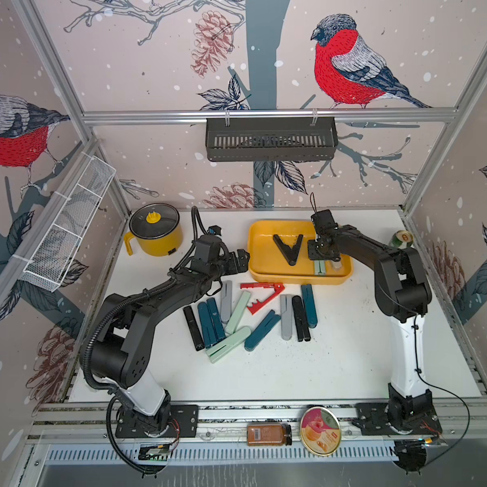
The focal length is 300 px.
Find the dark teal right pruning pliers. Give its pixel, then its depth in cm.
(308, 297), 95.1 cm
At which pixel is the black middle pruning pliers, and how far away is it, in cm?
(302, 329), 88.7 cm
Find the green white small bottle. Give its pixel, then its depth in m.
(401, 238), 0.993 m
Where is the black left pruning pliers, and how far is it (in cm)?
(191, 319), 90.0 cm
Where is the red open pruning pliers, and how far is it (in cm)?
(257, 306), 93.9 cm
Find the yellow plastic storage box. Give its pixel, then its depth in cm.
(267, 265), 105.4 cm
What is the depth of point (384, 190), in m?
1.213
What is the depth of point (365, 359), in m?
0.854
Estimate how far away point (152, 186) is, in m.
1.193
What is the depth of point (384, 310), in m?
0.618
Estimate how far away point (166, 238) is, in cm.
99.6
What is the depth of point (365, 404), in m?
0.764
